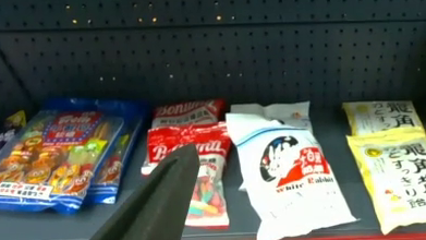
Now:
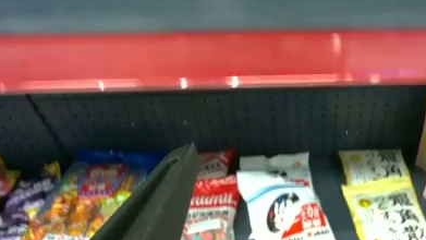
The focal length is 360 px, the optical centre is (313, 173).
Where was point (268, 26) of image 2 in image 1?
out of view
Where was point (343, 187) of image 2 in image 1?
[348, 137]
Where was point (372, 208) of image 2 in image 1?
[382, 158]
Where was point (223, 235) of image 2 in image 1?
[210, 185]
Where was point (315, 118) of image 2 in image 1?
[316, 60]
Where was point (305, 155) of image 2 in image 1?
[305, 104]
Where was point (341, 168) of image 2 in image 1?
[346, 119]
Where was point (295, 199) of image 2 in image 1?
[293, 142]
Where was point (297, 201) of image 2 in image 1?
[296, 144]
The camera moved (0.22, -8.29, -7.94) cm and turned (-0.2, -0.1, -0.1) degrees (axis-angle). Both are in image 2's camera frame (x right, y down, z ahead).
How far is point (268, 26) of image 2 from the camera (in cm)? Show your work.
In image 1: out of view, so can't triangulate
Depth by eye ≈ 25.7 cm
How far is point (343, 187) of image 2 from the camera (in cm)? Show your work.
In image 1: (348, 137)
Lens distortion: small
Without the rotation = (348, 137) rotated by (0.2, 0.1, 0.1) degrees = (349, 136)
Shift in y = 136 - 187 = -51 px
Pixels from centre = 136 - 173 = -37 px
Depth = (focal length * move down - pixels from centre * move ahead) / shift = (360 * (-8.29) - (-37) * (-7.94)) / (-51) = (-2984.4 - 293.78) / (-51) = -3278.18 / (-51) = 64.3 cm
